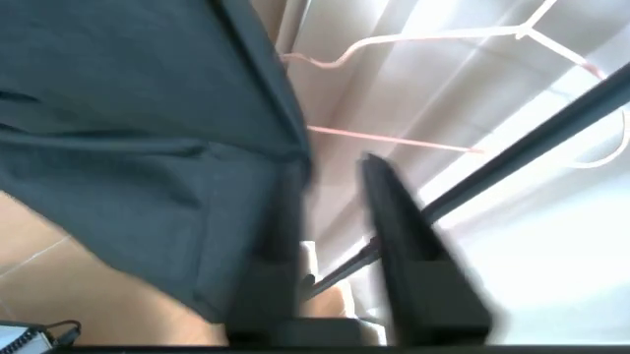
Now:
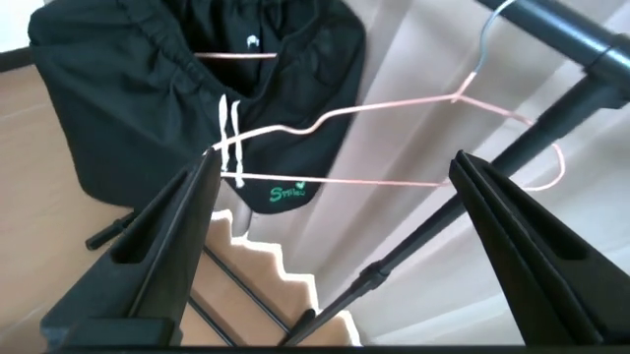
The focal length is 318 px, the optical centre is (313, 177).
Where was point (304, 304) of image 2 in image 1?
[305, 270]
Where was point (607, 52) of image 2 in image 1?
out of view
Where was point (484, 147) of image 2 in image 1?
[521, 112]
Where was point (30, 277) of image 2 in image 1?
[32, 223]
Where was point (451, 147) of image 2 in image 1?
[481, 110]
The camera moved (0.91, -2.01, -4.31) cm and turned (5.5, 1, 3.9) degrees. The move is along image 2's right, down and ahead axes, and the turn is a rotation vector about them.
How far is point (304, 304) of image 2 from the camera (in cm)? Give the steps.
Match in image 1: (305, 270)
Lens distortion: small
Without the rotation = (305, 270) rotated by (-5.5, -1, -3.9) degrees = (307, 305)
Parallax in x = 307 − 304 = 3 px, too small to triangulate
Depth by eye ≈ 127.5 cm
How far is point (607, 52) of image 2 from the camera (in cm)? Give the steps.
Match in image 1: out of view, so can't triangulate
Depth by eye ≈ 19.1 cm
